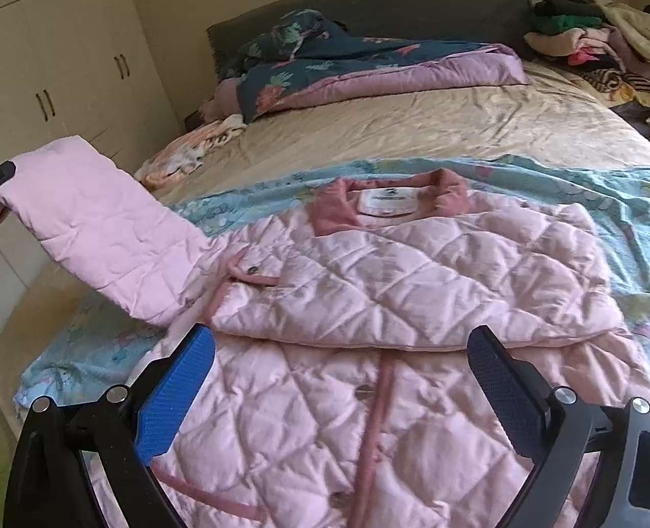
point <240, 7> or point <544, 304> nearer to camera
point <544, 304>
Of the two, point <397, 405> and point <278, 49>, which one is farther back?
point <278, 49>
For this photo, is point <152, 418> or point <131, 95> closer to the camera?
point <152, 418>
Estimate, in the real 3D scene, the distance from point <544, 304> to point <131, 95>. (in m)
approx. 2.828 m
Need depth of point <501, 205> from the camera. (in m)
approx. 0.375 m
